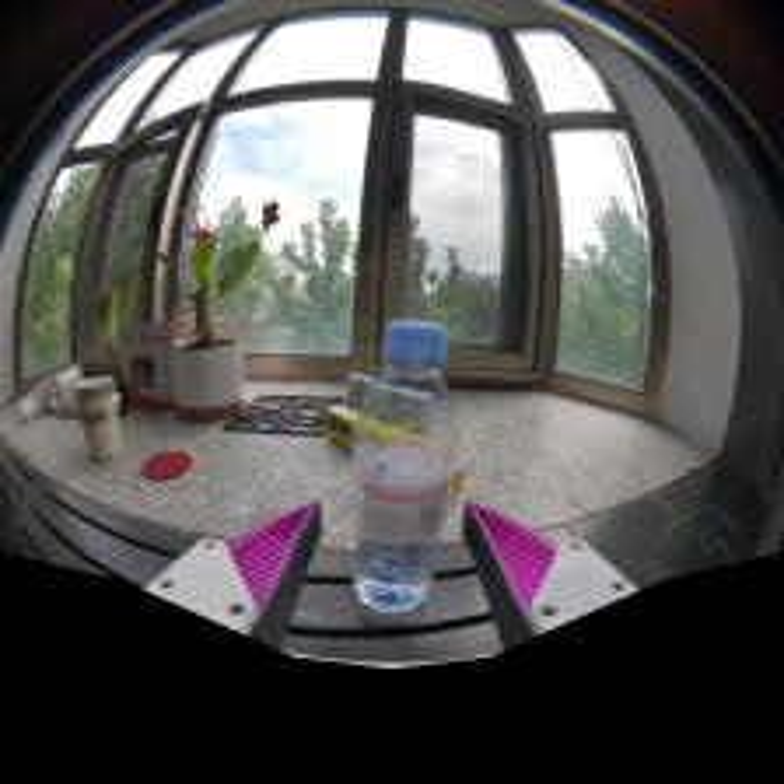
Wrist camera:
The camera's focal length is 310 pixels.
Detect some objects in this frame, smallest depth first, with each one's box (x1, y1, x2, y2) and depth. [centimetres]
- clear plastic water bottle: [354, 318, 458, 612], 15.4 cm
- red round coaster: [144, 452, 192, 480], 35.7 cm
- yellow box: [326, 406, 466, 497], 48.8 cm
- green potted plant: [94, 203, 280, 420], 52.3 cm
- white flower pot: [172, 340, 245, 420], 52.8 cm
- red and white box: [119, 322, 186, 410], 54.8 cm
- black patterned mat: [224, 396, 343, 438], 61.1 cm

